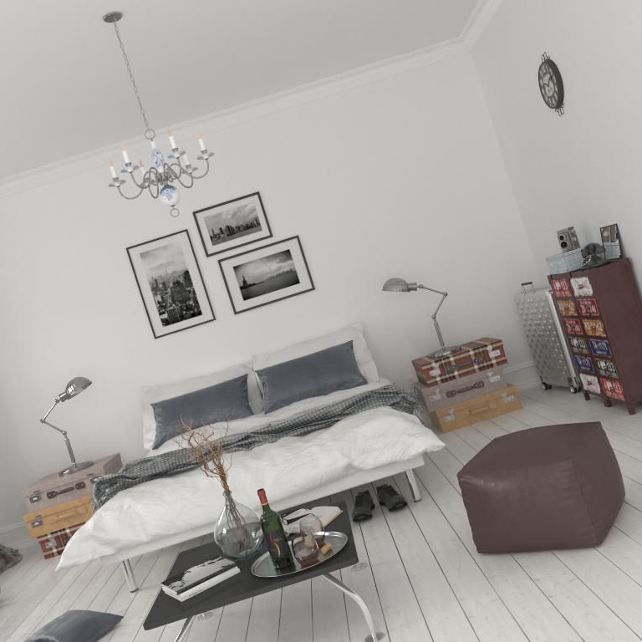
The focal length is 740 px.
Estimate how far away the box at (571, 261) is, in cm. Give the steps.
Opposite edges: (548, 268), (605, 250)
Real size ~ 40.8 cm
Size in the image = sqrt((605 - 548)**2 + (268 - 250)**2) = 60 px
Depth = focal length * real size / size in the image = 740 * 40.8 / 60 = 503.2 cm
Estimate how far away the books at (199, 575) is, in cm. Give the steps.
Opposite edges: (163, 588), (235, 562)
Real size ~ 30.3 cm
Size in the image = sqrt((235 - 163)**2 + (588 - 562)**2) = 77 px
Depth = focal length * real size / size in the image = 740 * 30.3 / 77 = 291.2 cm
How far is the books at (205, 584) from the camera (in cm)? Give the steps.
Opposite edges: (163, 590), (239, 571)
Real size ~ 31.4 cm
Size in the image = sqrt((239 - 163)**2 + (590 - 571)**2) = 78 px
Depth = focal length * real size / size in the image = 740 * 31.4 / 78 = 297.9 cm
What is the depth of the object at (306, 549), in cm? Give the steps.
Opposite edges: (303, 532), (304, 567)
Real size ~ 13.0 cm
Size in the image = sqrt((304 - 303)**2 + (567 - 532)**2) = 35 px
Depth = focal length * real size / size in the image = 740 * 13.0 / 35 = 274.9 cm
